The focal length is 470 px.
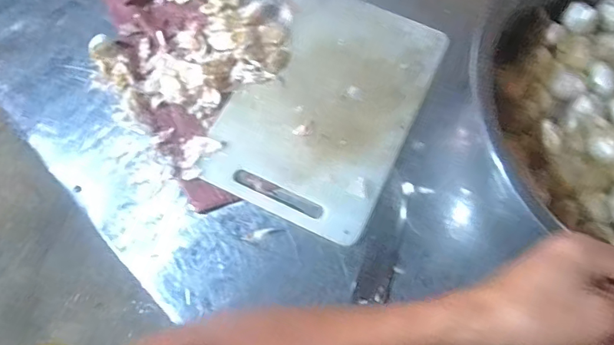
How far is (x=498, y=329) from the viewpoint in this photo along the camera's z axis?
29.9 centimetres

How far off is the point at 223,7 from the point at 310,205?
1.054ft

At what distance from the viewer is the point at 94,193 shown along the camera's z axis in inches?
24.24

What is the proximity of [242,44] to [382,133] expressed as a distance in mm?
233

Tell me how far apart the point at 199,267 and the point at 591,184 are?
1.553ft

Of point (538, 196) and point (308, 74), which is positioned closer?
point (538, 196)

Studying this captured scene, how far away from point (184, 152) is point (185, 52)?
0.15 metres

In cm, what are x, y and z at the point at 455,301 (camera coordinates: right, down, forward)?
(10.0, 8.7, 31.0)

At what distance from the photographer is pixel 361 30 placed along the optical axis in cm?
67.0

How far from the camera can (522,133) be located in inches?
21.02

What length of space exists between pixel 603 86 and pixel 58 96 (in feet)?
2.35

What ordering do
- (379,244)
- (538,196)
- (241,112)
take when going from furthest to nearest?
(241,112)
(379,244)
(538,196)

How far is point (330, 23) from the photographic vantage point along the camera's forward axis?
680 millimetres

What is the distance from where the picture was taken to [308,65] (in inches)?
25.68

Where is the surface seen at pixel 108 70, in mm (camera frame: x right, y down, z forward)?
(-276, -142, 666)

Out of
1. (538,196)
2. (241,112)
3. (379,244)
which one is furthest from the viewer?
(241,112)

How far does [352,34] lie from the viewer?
66.8 cm

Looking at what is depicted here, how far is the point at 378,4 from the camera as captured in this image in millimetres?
693

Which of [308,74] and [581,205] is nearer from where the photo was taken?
[581,205]

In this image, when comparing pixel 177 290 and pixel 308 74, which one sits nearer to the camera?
pixel 177 290

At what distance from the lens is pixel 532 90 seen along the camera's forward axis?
555 mm

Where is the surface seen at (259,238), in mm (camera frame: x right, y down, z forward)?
(-59, 83, 595)

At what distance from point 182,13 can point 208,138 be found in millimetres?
208
